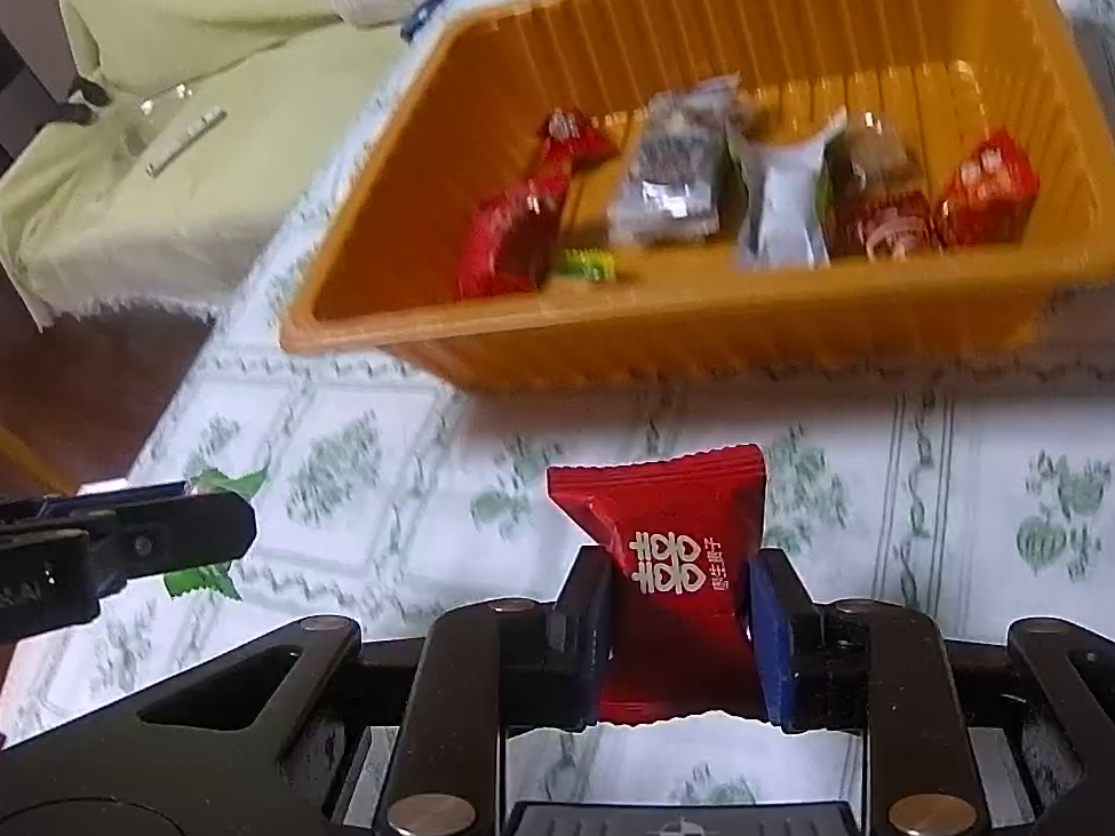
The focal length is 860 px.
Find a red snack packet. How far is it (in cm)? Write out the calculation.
Pixel: (679, 525)
Edges: (655, 463), (667, 717)
Span in the image = √((667 − 655)² + (717 − 463)²) = 254 px
True span ≈ 4.2 cm
Distance = focal length × true span ÷ span in the image = 860 × 4.2 ÷ 254 = 14.2 cm
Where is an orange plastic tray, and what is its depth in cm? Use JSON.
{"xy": [933, 24], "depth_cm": 34.3}
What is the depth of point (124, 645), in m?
0.299
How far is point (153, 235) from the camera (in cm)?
145.9
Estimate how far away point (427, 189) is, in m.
0.346
